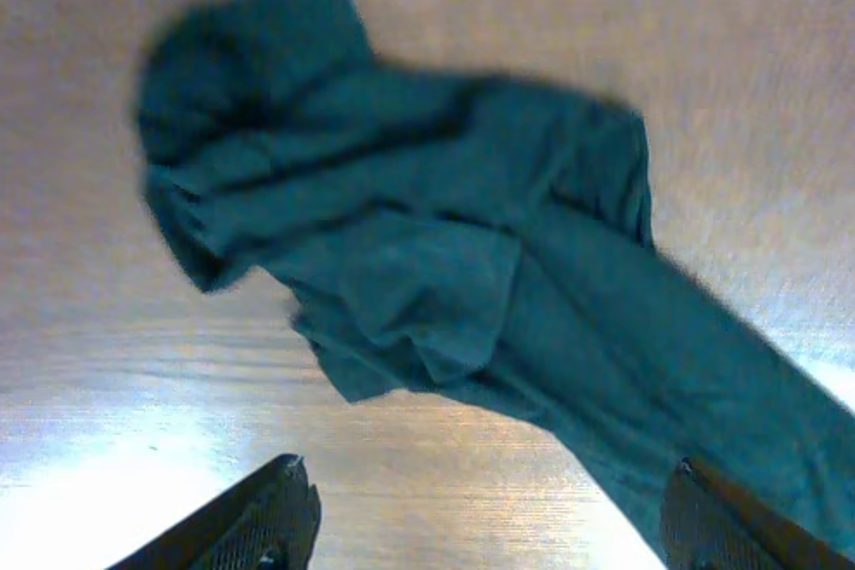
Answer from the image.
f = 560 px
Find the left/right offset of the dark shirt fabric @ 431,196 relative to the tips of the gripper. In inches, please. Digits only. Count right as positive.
-1.1
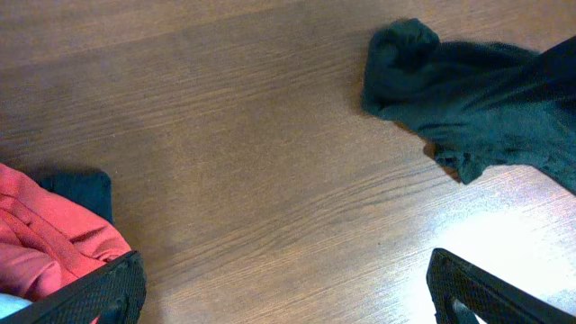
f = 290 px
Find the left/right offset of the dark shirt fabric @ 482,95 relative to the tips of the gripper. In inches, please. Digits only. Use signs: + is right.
+9.1
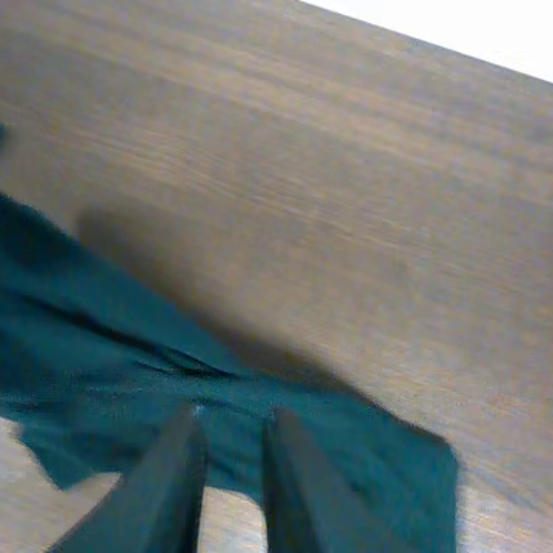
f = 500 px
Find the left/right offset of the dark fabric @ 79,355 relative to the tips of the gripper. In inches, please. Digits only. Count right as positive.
-4.8
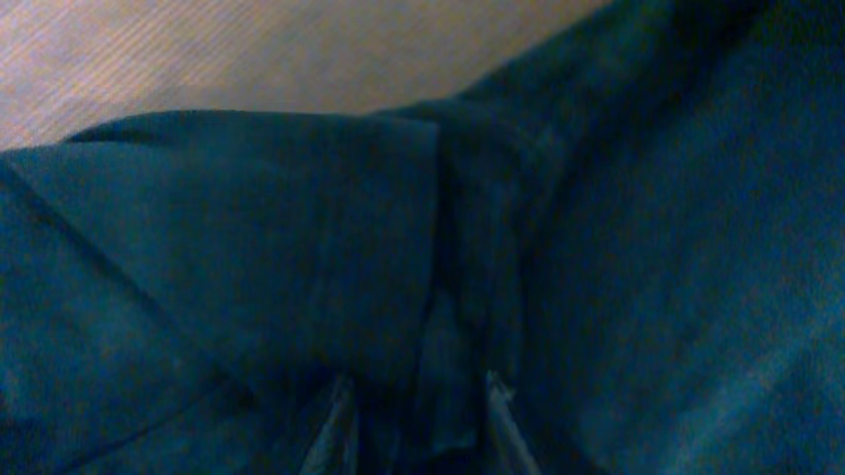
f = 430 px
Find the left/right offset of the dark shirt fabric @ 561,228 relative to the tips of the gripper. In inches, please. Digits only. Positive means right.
+1.5
